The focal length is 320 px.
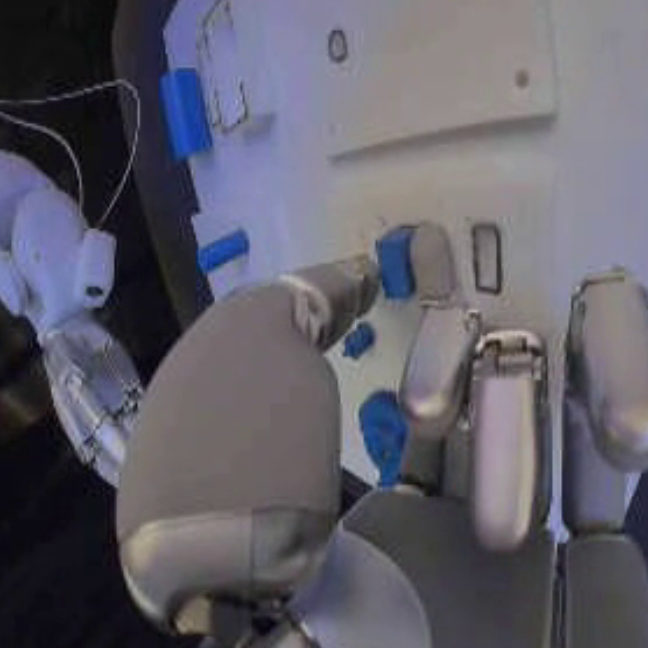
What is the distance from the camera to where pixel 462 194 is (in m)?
0.11

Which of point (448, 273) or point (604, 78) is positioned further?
point (448, 273)

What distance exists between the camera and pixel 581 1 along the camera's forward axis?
0.06 metres

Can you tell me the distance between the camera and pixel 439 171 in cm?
11.7

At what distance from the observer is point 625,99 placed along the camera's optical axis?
57 mm

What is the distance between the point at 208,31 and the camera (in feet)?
0.57

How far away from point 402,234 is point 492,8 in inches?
3.09

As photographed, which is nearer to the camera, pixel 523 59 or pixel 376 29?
pixel 523 59

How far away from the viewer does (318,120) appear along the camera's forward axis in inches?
6.11

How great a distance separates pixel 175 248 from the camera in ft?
1.53

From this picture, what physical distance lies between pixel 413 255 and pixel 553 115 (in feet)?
0.23

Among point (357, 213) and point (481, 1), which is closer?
point (481, 1)

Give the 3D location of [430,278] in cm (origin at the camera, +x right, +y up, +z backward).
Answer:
(4.3, 1.5, -12.2)

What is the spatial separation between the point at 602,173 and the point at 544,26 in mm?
44

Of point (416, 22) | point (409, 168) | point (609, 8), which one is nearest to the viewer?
point (609, 8)

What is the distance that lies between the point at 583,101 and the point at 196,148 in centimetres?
26.6

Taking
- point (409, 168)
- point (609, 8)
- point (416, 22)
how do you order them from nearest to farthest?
point (609, 8) < point (416, 22) < point (409, 168)

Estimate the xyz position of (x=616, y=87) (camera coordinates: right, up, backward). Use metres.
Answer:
(0.088, 0.060, -0.058)

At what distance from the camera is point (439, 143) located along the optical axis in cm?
11.3

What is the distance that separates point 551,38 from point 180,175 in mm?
380

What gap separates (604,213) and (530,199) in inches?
1.09

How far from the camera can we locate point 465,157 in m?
0.11

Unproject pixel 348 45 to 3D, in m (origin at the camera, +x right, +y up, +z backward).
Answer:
(0.007, 0.098, -0.118)
